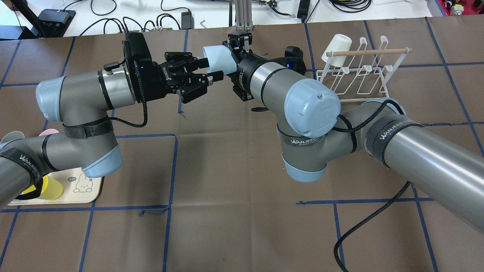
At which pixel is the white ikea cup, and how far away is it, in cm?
(340, 42), 81.9 cm
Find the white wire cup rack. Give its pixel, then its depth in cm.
(366, 75), 94.9 cm
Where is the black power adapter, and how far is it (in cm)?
(187, 20), 120.9 cm
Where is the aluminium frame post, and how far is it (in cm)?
(244, 22), 103.4 cm
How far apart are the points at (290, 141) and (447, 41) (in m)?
0.967
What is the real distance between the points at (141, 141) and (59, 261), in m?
0.406
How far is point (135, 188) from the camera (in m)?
0.828
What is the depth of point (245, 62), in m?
0.491
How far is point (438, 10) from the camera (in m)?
1.157
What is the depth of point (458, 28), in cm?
102.2
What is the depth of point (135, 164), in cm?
86.2
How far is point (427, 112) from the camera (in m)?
0.874
